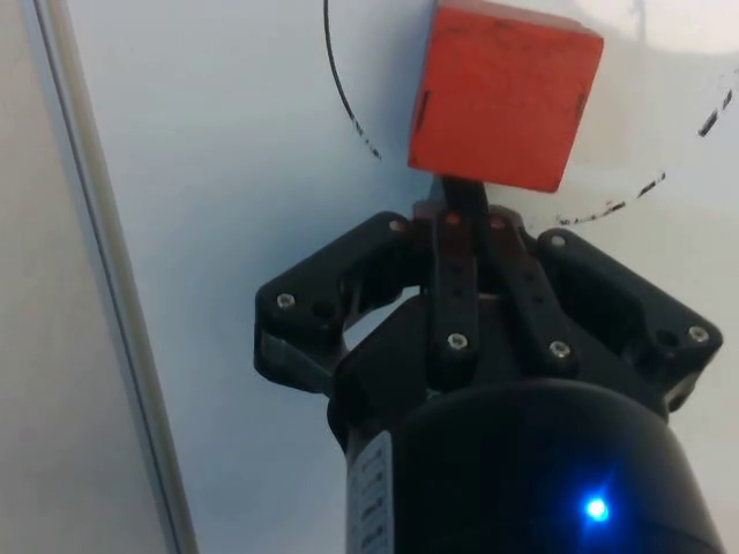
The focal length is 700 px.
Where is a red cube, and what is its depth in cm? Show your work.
Pixel: (509, 74)
Edges: (423, 79), (582, 113)
Span in the image = sqrt((582 - 423)^2 + (113 - 79)^2) = 163 px
True span ≈ 4.6 cm
Distance = focal length * true span / span in the image = 700 * 4.6 / 163 = 19.8 cm
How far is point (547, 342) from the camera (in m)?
0.14
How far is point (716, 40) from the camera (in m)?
0.25
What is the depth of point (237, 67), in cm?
27.0
